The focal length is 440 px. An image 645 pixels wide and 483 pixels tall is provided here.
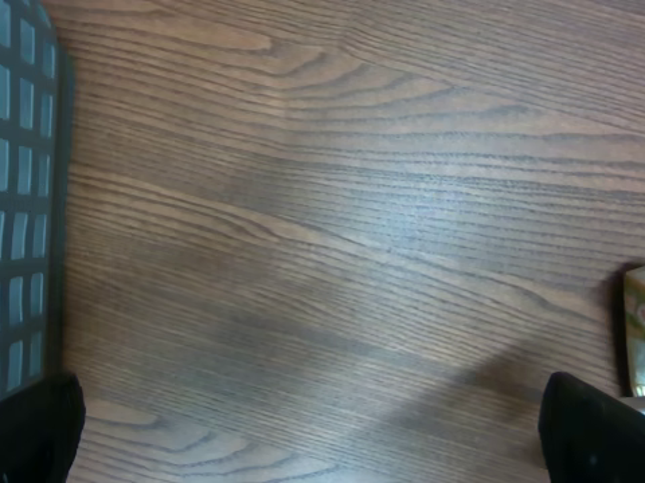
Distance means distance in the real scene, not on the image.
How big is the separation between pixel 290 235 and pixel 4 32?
0.198 m

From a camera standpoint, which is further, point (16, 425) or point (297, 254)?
point (297, 254)

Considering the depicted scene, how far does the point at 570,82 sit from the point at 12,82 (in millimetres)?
352

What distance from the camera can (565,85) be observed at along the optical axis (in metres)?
0.313

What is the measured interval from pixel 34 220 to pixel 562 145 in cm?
35.3

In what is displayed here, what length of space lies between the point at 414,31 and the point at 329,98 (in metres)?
0.076

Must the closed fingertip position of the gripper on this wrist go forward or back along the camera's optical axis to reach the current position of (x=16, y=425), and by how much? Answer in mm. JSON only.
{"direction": "back", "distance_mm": 25}

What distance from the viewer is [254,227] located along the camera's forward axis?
0.310m

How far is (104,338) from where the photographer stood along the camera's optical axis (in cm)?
31.0

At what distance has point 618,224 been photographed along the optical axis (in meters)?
0.316

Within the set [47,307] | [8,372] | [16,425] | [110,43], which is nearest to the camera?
[16,425]

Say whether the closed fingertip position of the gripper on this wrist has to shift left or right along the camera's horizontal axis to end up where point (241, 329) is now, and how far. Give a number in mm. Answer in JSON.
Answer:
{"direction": "left", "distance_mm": 54}

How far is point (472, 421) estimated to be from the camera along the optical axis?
12.44 inches

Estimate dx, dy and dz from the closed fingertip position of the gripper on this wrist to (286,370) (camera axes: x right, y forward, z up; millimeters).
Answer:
(-21, 218, -59)

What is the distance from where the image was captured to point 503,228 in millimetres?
314

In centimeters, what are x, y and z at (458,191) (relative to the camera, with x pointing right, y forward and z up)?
(9.6, 31.3, 3.6)

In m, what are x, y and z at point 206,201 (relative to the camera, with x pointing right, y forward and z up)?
(-0.083, 0.309, 0.028)

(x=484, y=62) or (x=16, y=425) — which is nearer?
(x=16, y=425)

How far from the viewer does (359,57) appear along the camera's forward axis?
1.017 feet

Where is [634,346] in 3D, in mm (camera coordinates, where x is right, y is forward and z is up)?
(212, 301, -72)

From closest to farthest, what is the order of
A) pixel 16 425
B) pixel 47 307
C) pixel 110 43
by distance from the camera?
pixel 16 425
pixel 47 307
pixel 110 43

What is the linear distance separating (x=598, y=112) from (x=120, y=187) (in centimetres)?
34.5

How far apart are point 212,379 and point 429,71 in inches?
10.58

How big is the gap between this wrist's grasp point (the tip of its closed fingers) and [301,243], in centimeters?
21.9

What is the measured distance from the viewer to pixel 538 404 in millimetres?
90

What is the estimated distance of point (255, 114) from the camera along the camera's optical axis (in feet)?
1.014

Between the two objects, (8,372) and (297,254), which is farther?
(297,254)
